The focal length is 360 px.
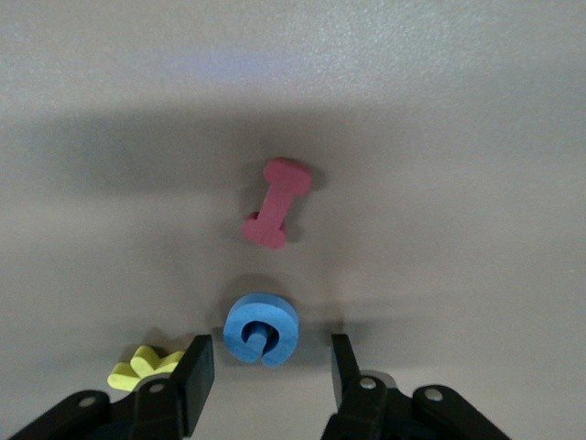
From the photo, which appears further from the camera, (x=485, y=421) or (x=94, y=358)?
(x=94, y=358)

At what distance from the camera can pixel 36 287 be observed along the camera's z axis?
147mm

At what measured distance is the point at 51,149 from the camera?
0.128 metres

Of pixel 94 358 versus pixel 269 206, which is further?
pixel 94 358

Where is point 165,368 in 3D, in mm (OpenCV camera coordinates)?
(-56, 63, 152)

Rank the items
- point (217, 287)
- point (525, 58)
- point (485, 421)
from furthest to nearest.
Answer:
point (217, 287)
point (525, 58)
point (485, 421)

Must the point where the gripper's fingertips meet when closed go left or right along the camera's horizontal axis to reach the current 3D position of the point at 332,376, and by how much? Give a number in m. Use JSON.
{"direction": "right", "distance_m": 0.027}

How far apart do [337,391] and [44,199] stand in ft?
0.440

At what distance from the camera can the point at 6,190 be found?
0.133 m

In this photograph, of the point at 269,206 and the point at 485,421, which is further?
the point at 269,206

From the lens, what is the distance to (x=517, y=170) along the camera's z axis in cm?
12.8

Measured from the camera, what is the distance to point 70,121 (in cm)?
12.4

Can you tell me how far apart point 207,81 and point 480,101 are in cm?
9.3

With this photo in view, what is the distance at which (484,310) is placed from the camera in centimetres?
14.8

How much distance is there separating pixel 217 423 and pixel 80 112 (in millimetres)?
150

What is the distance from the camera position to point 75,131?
0.125 metres

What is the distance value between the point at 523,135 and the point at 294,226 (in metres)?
0.088

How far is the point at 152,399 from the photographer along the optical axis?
4.24 inches

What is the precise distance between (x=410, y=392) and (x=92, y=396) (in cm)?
13.2

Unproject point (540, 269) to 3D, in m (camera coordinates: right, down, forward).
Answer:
(0.099, 0.019, 0.141)

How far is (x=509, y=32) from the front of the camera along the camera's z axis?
0.113m

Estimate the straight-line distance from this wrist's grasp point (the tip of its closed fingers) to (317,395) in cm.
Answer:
3.0

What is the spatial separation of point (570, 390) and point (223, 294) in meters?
0.164

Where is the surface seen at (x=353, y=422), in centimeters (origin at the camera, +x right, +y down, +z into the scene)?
(1.5, 5.1, 8.9)

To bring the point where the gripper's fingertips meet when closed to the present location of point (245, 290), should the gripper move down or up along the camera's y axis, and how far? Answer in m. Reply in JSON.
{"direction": "up", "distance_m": 0.031}

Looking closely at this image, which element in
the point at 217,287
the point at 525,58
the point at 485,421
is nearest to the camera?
the point at 485,421

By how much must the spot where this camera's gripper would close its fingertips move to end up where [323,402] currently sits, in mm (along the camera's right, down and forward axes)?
(24, 26, 3)
